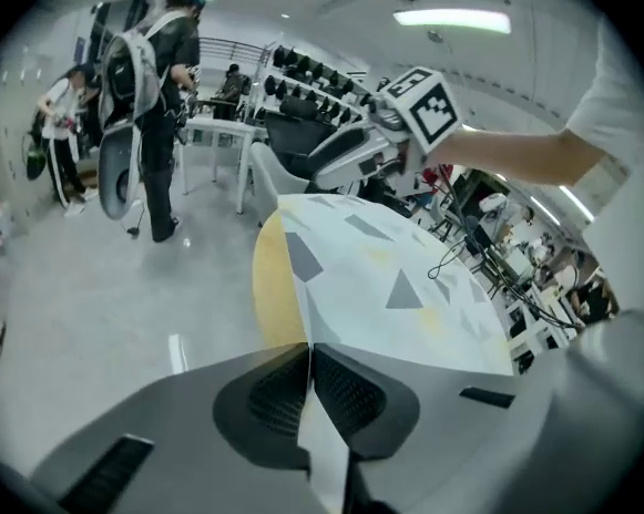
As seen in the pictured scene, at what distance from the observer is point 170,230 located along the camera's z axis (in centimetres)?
96.1

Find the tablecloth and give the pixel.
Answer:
(395,276)

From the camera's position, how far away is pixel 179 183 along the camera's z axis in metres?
1.53

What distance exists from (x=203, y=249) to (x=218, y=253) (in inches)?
4.73

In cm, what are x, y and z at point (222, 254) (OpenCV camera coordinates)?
(-69.8, -2.2, 106.5)

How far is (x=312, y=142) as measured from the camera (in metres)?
1.27

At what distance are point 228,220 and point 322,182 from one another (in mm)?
1429

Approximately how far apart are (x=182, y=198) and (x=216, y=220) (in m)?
0.58

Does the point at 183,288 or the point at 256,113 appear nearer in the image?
the point at 183,288

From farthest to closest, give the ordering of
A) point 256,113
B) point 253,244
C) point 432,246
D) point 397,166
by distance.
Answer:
point 256,113, point 253,244, point 432,246, point 397,166

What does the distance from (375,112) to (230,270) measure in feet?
3.60

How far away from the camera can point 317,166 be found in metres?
0.21

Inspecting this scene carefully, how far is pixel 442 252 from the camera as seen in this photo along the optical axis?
0.44 metres

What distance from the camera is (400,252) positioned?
0.34 metres

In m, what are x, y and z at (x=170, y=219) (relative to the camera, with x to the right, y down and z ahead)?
(-1.092, -0.276, 0.938)

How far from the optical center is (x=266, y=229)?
0.24m

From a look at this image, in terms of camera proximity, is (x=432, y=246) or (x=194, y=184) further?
(x=194, y=184)

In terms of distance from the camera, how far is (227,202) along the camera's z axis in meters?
1.55
